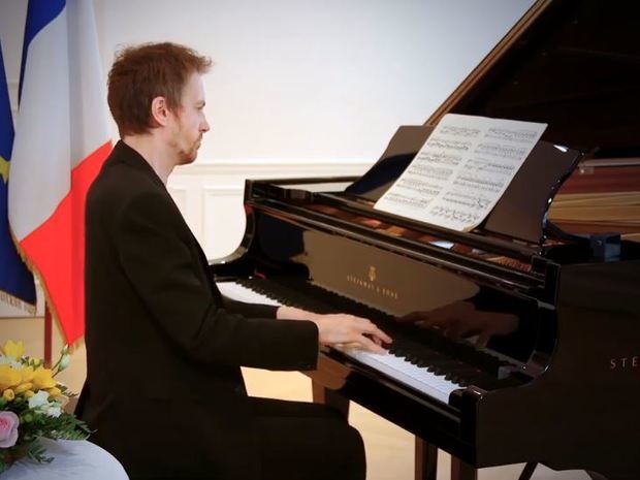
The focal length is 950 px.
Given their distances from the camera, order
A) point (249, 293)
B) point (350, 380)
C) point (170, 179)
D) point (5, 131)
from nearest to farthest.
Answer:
point (350, 380) → point (249, 293) → point (5, 131) → point (170, 179)

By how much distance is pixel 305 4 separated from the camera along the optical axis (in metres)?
5.76

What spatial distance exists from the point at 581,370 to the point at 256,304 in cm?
86

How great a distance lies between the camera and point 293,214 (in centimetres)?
292

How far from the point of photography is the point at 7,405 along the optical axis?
1788 millimetres

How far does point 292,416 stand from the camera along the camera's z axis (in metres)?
2.29

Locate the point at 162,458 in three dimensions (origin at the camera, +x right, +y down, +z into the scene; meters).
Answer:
(-0.34, 0.47, 2.06)

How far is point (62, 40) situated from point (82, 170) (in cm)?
54

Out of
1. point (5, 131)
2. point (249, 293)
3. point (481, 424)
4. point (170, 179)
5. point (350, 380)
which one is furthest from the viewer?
point (170, 179)

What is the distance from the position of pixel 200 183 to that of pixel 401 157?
3070mm

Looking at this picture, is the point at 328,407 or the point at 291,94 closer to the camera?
the point at 328,407

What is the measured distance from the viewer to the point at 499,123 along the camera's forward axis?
8.41 feet

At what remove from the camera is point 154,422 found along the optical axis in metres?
2.04

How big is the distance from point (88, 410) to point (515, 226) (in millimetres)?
1116

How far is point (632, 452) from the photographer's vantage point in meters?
2.09

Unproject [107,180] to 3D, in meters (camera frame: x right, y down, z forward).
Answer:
(-0.46, -0.13, 2.04)

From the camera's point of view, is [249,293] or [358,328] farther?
[249,293]

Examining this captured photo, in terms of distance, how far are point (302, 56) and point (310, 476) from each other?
157 inches

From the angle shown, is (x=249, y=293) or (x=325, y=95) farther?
(x=325, y=95)

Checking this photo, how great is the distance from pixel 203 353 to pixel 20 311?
3.89 metres

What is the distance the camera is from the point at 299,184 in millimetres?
3320

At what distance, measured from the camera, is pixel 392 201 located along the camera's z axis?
9.00ft

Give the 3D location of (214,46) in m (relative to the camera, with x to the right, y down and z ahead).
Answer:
(-0.63, -1.15, 5.67)
